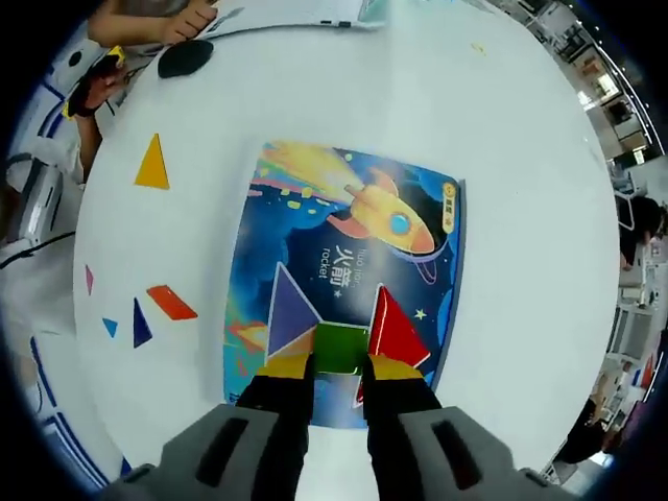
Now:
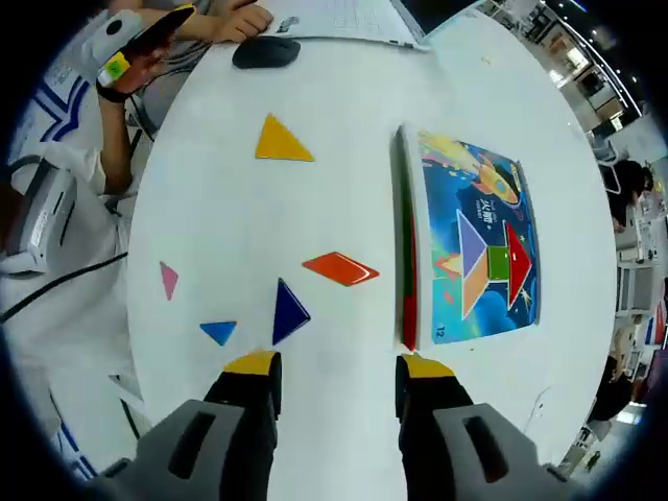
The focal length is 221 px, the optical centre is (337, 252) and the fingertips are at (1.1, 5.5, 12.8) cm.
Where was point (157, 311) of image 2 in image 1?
[84, 302]
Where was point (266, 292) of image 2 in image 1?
[129, 306]
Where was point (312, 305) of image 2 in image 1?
[153, 327]
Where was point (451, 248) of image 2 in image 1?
[255, 315]
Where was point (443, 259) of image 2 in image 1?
[239, 325]
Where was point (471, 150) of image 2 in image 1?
[355, 163]
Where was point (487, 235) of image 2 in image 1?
[331, 305]
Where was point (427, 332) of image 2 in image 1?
[219, 393]
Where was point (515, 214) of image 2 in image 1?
[417, 272]
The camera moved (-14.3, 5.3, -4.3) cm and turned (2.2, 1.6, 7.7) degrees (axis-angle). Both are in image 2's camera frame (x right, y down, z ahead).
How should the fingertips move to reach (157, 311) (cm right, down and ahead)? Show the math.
In image 1: (84, 302)
Lens distortion: too large to triangulate
Depth ≈ 16.2 cm
Right of the camera ≈ -18.3 cm
Down from the camera ≈ 6.0 cm
From the fingertips = (right, down, depth) - fingertips = (-18.3, 6.0, 16.2) - (1.1, 5.5, 12.8) = (-19.4, 0.5, 3.4) cm
Would the fingertips close on that exact spot? no
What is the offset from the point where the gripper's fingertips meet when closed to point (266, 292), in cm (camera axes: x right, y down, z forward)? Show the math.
In image 1: (129, 306)
Lens distortion: too large to triangulate
Depth ≈ 17.4 cm
Right of the camera ≈ -5.9 cm
Down from the camera ≈ 3.3 cm
From the fingertips = (right, down, depth) - fingertips = (-5.9, 3.3, 17.4) - (1.1, 5.5, 12.8) = (-7.0, -2.2, 4.6) cm
Would the fingertips close on that exact spot? no
